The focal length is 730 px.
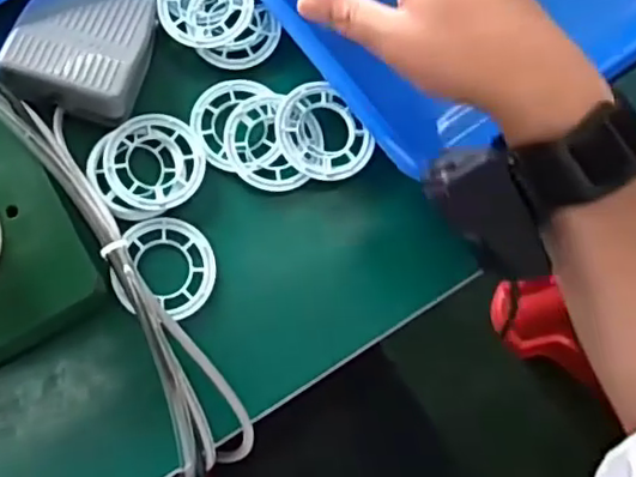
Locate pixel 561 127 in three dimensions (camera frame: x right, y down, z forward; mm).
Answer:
(102, -50, 343)

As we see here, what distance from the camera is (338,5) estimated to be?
0.362 meters

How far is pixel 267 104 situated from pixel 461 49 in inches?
5.00

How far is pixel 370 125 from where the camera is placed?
0.416 meters

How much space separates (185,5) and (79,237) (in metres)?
0.166

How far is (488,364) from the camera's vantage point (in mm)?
624

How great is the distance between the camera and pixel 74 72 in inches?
15.25

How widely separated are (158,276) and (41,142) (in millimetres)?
99

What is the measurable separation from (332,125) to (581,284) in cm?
15.0

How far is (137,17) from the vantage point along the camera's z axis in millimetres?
409

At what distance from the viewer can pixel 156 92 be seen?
1.394 ft

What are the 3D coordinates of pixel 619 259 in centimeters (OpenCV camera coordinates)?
(13.2, 0.7, 37.2)

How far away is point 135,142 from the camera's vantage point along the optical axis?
0.408m

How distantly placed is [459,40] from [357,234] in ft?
0.569

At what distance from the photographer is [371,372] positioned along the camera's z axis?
0.638m

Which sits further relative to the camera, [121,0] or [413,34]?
[121,0]

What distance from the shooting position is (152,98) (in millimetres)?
422

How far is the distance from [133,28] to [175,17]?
31 mm

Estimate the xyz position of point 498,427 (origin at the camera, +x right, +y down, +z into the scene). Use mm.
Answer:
(130, 140, 618)
